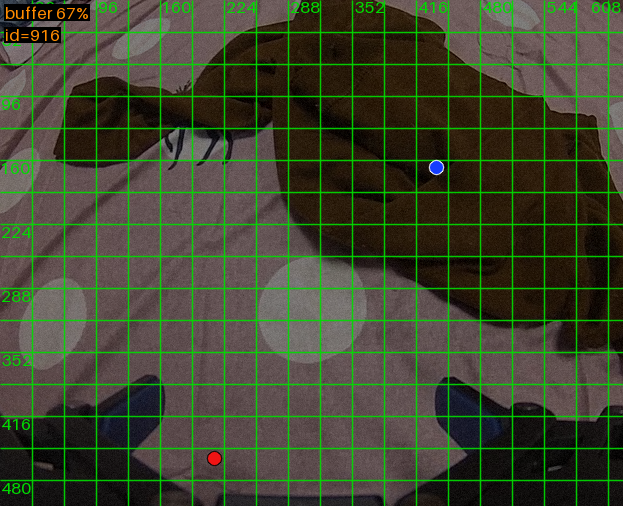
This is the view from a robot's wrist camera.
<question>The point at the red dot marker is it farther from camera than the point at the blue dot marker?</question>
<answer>Nope</answer>
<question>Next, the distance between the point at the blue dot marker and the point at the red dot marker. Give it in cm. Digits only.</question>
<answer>23.3</answer>
